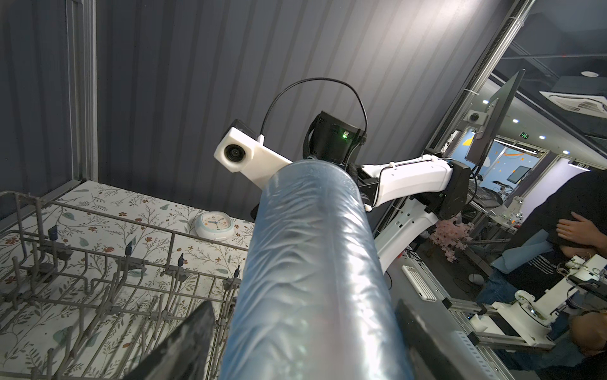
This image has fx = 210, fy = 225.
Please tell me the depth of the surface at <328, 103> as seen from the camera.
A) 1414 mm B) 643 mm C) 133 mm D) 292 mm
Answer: B
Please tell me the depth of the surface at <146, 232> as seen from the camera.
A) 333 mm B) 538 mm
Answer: B
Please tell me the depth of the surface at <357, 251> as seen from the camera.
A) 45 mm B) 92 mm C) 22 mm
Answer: B
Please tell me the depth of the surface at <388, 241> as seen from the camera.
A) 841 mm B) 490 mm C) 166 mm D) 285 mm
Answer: B
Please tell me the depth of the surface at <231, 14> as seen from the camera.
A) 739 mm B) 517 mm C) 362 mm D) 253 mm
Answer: B
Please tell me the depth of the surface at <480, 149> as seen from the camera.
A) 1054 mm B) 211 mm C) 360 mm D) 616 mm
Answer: D
